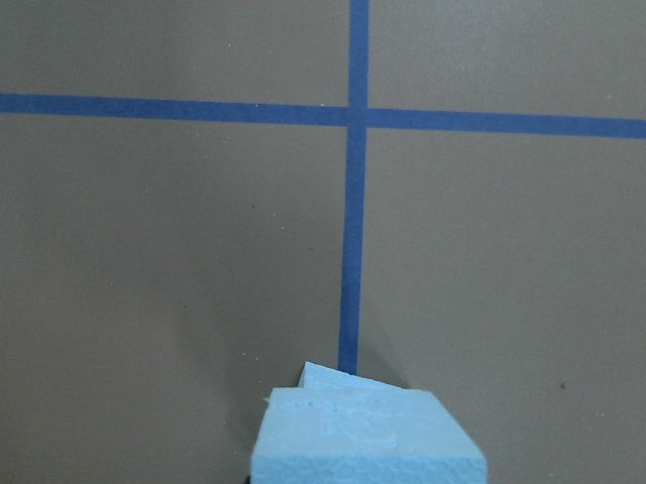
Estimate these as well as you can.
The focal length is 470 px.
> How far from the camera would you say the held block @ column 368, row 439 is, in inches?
Roughly 4.6 inches from the viewpoint.
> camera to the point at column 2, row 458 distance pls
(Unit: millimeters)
239 millimeters.
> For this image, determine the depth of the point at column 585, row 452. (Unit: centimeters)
Somewhere near 24.3 centimeters.
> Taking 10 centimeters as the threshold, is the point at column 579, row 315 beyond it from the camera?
Yes
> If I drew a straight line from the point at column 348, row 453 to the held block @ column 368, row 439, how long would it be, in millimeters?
Straight line: 9 millimeters.
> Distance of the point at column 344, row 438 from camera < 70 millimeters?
No
